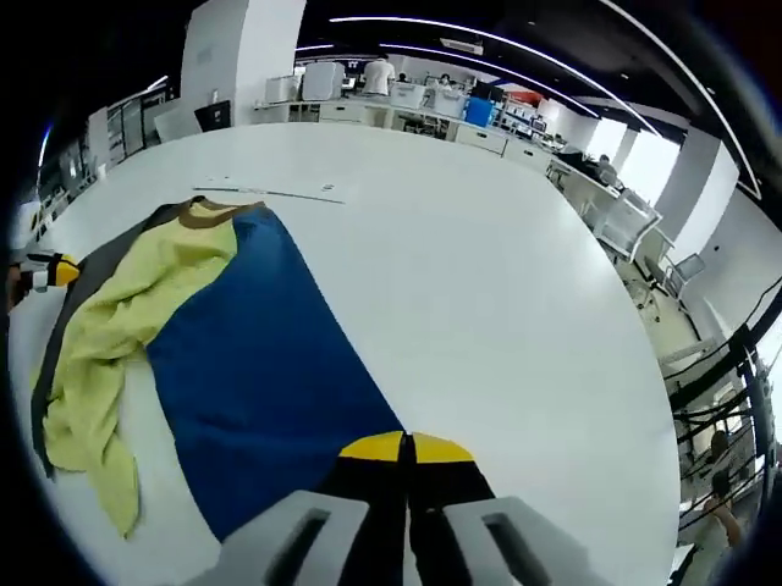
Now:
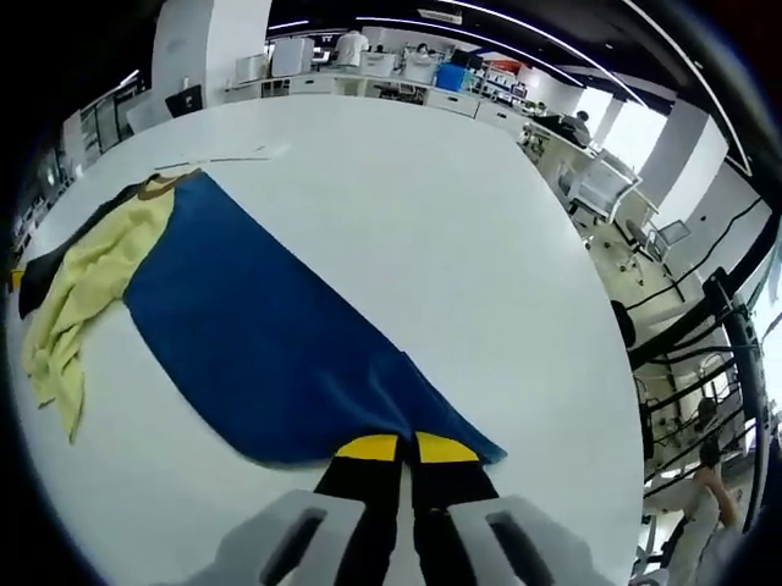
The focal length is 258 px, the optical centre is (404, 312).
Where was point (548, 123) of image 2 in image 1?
[570, 160]
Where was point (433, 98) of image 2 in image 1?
[462, 133]
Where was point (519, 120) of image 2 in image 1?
[546, 157]
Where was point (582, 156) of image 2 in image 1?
[604, 194]
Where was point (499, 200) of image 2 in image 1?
[575, 274]
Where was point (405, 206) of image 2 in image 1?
[510, 287]
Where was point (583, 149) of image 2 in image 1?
[605, 187]
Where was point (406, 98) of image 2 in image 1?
[429, 129]
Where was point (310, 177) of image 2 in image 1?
[404, 238]
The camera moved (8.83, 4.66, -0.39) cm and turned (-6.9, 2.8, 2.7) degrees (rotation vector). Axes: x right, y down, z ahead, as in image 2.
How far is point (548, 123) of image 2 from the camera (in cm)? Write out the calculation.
In image 1: (570, 160)
Lens distortion: too large to triangulate
Estimated depth ≈ 153.3 cm
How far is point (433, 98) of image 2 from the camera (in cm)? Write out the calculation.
In image 1: (462, 133)
Lens distortion: too large to triangulate
Estimated depth ≈ 145.1 cm
